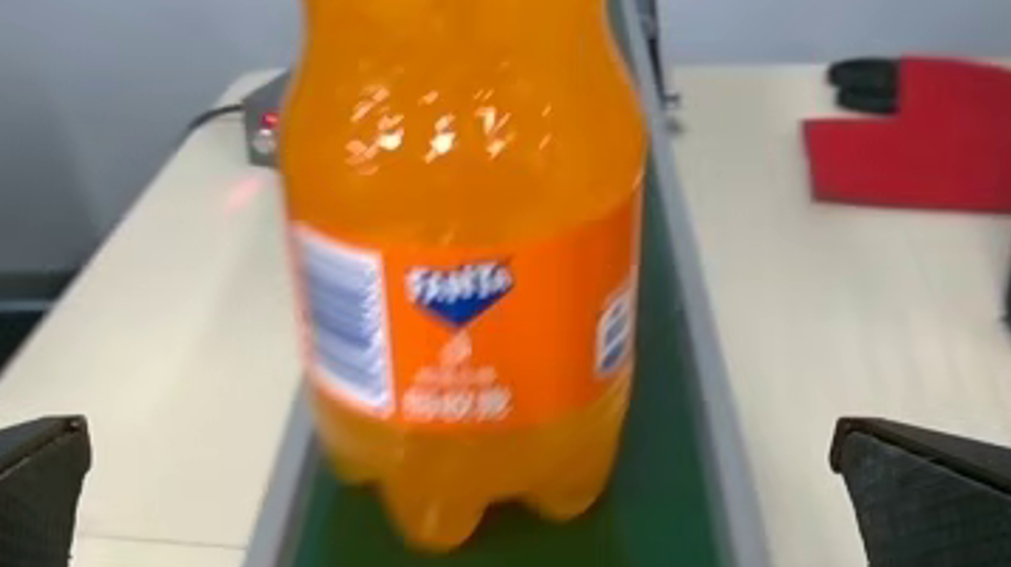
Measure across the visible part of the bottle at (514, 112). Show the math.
True span ~ 5.9 cm
Edges: (283, 115), (639, 111)
Apparent span = sqrt((639 - 283)**2 + (115 - 111)**2) = 356 px
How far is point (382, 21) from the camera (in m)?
0.169
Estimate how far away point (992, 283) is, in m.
0.387
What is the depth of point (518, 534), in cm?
19.8
